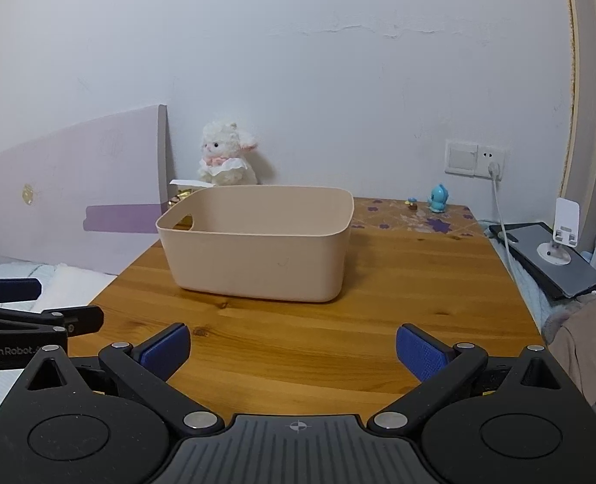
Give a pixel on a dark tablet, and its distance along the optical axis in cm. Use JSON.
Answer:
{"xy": [559, 268], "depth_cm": 57.6}

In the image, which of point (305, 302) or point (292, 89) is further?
point (292, 89)

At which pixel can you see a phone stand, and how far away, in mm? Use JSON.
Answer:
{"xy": [563, 234], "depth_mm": 556}

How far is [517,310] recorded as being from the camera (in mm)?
426

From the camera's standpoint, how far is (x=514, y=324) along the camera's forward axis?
0.399 meters

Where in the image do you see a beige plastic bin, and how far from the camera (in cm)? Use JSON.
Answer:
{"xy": [257, 251], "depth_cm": 42.7}

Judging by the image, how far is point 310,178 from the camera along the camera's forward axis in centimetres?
88.8

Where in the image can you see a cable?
(501,216)

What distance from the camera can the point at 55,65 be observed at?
0.835m

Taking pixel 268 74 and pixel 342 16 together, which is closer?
pixel 342 16

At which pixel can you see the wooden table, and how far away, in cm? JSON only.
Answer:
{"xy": [408, 294], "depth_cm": 48.5}

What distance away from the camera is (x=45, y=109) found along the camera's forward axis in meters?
0.926

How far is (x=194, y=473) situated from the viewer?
41mm

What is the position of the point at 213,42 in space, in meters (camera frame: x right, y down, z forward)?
(-0.233, -0.554, 0.753)

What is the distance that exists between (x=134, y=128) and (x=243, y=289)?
0.703m

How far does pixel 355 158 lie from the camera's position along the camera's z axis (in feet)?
2.751

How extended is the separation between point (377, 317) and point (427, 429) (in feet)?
1.331

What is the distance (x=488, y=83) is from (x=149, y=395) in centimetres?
91.8

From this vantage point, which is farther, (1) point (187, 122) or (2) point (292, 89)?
(1) point (187, 122)

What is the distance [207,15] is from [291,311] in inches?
32.11

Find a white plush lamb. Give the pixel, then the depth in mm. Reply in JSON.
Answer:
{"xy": [226, 156], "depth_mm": 787}

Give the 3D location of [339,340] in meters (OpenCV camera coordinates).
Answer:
(0.054, 0.129, 0.408)

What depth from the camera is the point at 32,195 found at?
1.016 m
